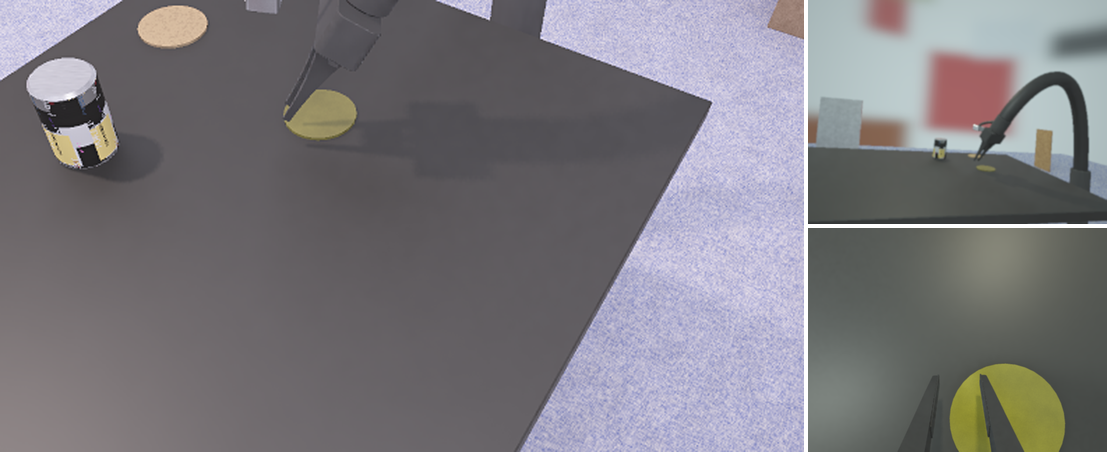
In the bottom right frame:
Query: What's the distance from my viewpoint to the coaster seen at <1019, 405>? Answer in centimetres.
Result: 16 cm.
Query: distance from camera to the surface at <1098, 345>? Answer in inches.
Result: 6 in.
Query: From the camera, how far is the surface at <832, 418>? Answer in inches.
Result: 7 in.
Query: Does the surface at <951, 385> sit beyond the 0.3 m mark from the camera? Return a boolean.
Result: False
